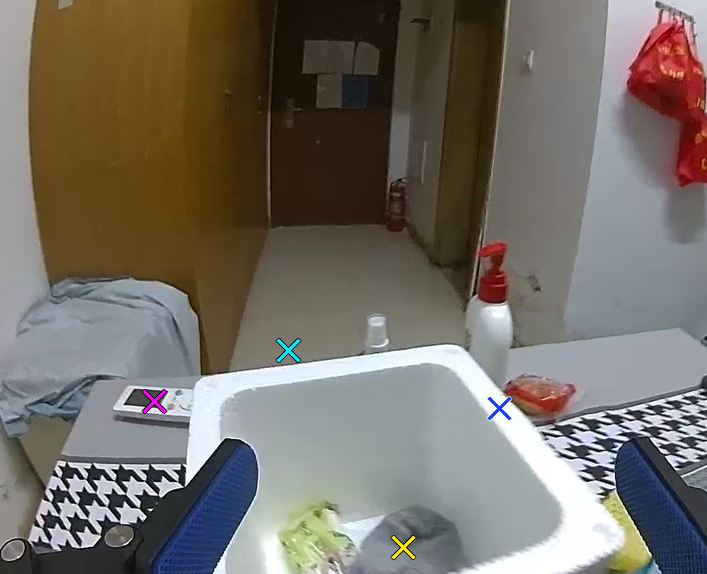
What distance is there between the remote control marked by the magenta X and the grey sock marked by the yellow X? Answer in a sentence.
That's roughly 332 millimeters.
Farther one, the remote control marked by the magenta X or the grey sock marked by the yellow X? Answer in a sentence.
The remote control is farther.
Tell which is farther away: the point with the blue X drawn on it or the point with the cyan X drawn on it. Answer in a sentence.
The point with the cyan X drawn on it is further.
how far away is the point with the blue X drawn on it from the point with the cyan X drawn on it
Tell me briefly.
Just about 1875 millimeters.
